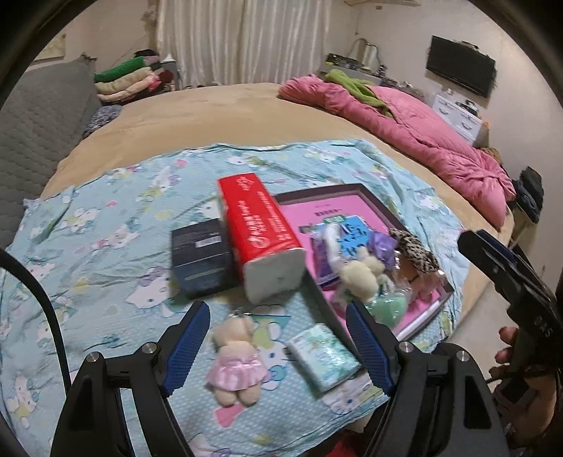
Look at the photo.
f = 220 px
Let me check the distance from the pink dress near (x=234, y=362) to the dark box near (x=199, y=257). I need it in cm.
12.7 cm
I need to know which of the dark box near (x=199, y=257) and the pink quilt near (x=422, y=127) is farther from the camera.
the pink quilt
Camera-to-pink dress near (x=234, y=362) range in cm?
19.7 cm
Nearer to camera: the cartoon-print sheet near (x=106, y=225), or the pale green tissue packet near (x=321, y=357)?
the pale green tissue packet
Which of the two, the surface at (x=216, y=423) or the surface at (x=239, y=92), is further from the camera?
the surface at (x=239, y=92)
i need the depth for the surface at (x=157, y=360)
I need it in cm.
6.5 cm
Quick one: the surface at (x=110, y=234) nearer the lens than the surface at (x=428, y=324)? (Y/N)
N
